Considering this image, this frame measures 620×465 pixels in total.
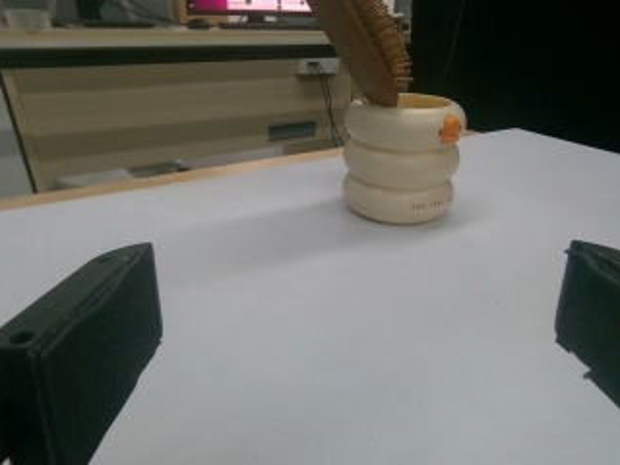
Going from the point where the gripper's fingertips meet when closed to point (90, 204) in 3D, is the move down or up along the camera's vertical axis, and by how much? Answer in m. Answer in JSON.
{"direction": "up", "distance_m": 0.034}

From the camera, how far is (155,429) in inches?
7.19

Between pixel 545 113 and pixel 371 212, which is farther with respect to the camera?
pixel 545 113

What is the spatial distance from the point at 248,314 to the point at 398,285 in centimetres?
10.3

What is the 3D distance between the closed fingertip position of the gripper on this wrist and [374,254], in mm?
215

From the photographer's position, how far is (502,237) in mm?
352

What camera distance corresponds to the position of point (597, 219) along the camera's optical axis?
1.268 ft

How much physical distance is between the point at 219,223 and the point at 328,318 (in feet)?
0.520

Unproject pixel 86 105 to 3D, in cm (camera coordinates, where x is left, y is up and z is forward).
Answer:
(69.5, 39.4, 130.2)

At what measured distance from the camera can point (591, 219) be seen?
38.6 cm

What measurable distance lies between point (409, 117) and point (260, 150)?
1.383m

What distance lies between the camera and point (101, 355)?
0.230ft

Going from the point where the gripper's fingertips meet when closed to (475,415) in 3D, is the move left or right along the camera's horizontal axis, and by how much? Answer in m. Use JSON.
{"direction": "right", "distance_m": 0.066}

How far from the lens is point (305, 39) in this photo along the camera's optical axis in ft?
4.964

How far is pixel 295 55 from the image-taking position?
122.8 cm

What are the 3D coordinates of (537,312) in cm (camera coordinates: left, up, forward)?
(-14.3, -5.0, 26.1)

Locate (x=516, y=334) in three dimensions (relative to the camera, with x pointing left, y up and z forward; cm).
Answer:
(-12.0, -5.9, 24.2)

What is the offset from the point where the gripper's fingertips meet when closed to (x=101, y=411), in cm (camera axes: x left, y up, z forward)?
(4.5, -2.2, -4.3)

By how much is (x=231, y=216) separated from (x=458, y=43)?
132.4 cm

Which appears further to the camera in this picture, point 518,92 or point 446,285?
point 518,92

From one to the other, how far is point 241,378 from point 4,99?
1.343 m

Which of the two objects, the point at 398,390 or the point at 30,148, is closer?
the point at 398,390

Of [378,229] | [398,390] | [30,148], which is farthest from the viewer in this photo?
[30,148]

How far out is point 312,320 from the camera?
0.825 feet

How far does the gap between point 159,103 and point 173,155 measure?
0.188m

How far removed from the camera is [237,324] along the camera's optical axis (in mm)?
247

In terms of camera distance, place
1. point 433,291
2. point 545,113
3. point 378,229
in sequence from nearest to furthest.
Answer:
point 433,291 < point 378,229 < point 545,113
